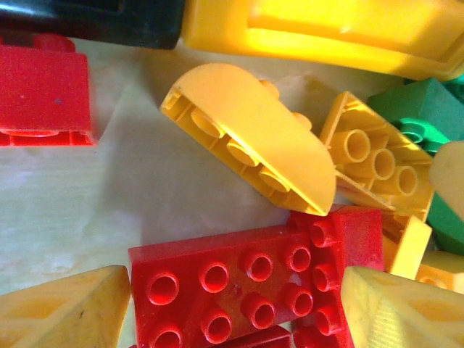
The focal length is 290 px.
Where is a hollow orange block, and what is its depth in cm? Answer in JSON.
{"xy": [229, 110], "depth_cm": 8.3}
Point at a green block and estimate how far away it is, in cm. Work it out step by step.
Pixel: (423, 109)
Endpoints: (404, 133), (443, 85)
Size in the image = √((443 - 404)² + (133 - 85)²) = 62 px
True size ≈ 2.7 cm
Depth = focal length · true size / size in the image = 290 · 2.7 / 62 = 12.6 cm
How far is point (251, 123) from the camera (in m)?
0.09
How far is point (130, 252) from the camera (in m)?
0.10
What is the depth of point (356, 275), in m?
0.09
